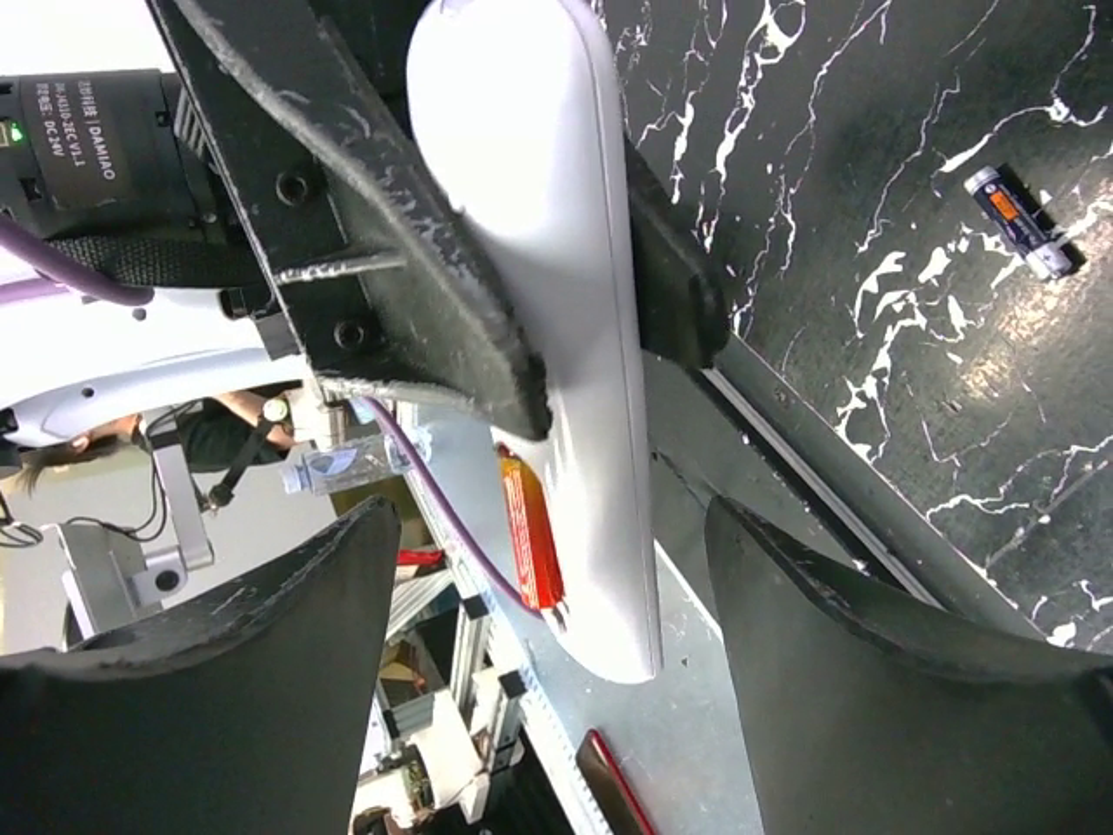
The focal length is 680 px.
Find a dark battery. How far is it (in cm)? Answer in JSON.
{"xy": [986, 187], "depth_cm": 22.5}
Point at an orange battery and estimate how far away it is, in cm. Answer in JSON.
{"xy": [531, 534], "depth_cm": 13.6}
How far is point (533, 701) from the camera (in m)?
0.757
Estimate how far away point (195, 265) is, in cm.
20.8
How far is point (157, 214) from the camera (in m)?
0.191
